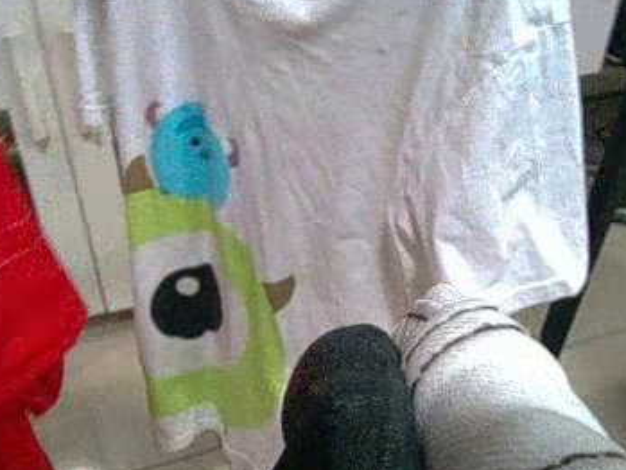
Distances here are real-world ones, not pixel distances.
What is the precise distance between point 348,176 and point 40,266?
242mm

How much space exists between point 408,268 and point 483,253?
3.85 inches

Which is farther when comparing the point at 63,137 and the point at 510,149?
the point at 63,137

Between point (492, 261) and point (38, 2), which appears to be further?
point (38, 2)

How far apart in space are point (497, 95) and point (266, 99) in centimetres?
17.3

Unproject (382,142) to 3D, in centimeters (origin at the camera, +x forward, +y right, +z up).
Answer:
(52.4, 5.0, 6.4)

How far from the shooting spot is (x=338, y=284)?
618 mm

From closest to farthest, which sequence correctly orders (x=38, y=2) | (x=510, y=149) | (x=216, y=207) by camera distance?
(x=510, y=149) → (x=216, y=207) → (x=38, y=2)

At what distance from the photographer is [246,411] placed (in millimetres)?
741

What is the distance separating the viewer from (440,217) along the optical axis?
518mm

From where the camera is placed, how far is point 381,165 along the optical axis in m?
0.535

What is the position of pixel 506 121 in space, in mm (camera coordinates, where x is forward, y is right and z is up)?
(463, 122, 71)

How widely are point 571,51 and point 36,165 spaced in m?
0.800

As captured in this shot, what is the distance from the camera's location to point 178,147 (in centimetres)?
59.8

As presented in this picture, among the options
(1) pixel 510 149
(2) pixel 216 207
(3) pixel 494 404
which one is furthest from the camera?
(2) pixel 216 207

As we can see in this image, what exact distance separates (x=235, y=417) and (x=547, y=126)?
17.67 inches

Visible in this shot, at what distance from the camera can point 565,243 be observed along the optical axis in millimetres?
508

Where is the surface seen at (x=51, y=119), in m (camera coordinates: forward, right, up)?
(1.008, -0.348, 0.151)

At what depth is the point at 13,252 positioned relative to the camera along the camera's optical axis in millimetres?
381

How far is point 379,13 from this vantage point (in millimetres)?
478

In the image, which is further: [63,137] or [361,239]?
[63,137]

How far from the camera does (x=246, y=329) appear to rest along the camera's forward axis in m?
0.678

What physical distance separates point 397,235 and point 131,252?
0.237 metres
